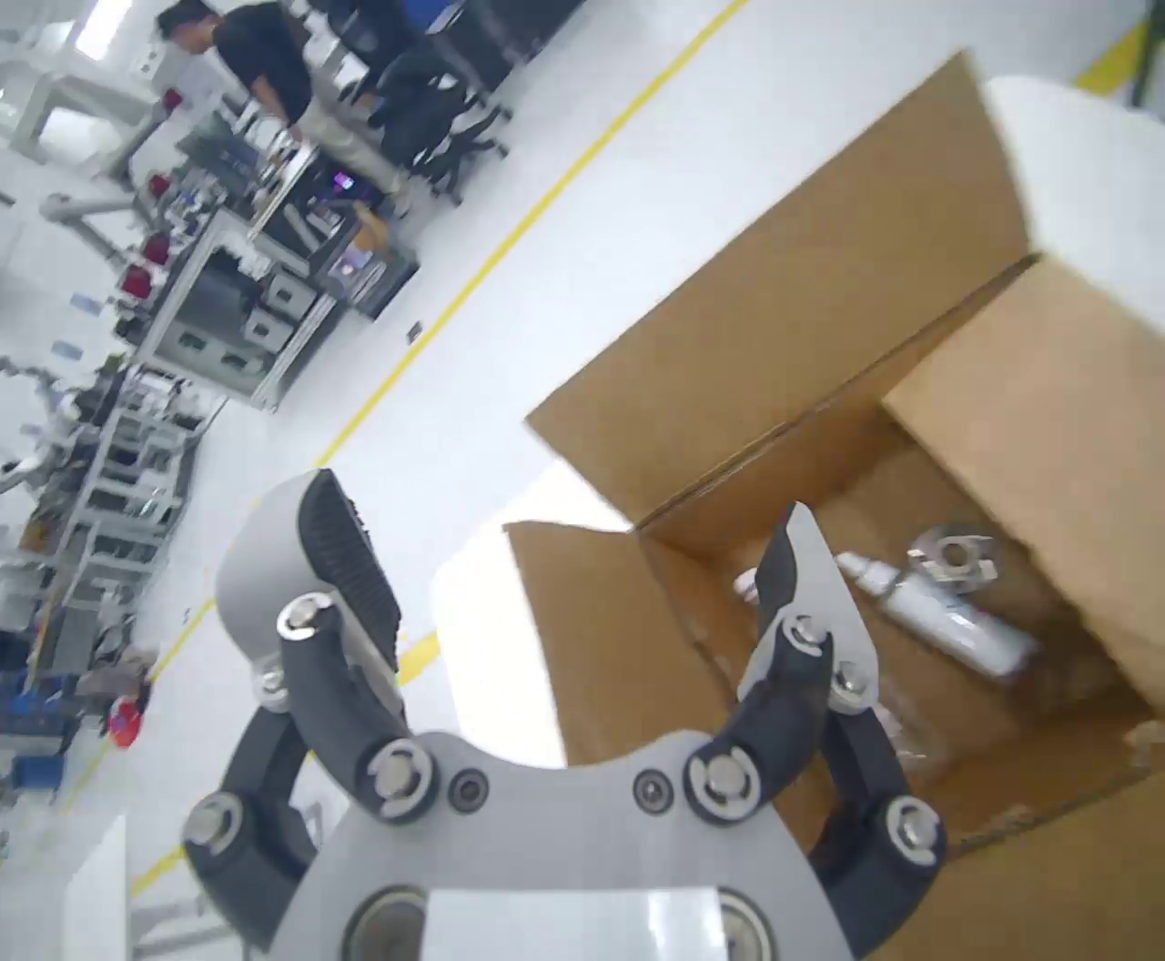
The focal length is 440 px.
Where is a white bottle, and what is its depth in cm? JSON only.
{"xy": [988, 645], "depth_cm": 27.7}
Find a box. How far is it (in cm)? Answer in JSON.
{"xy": [884, 359], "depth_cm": 26.3}
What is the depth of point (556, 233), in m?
1.851
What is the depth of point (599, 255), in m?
1.654
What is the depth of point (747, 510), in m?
0.354
